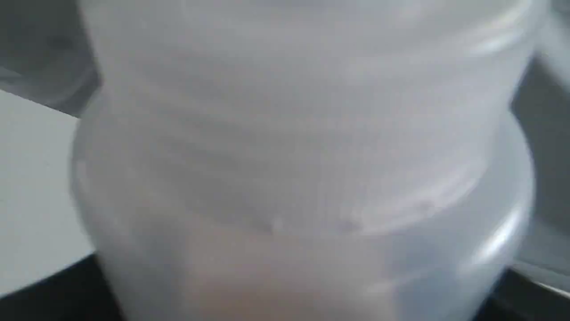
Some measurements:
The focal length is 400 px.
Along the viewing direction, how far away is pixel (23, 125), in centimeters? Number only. 54.3
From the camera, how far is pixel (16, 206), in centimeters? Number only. 44.7
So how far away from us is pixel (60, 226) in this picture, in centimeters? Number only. 44.2
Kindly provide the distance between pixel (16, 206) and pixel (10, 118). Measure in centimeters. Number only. 16.2
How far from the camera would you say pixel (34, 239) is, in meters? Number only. 0.423
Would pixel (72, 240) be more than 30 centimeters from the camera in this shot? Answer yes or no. Yes.
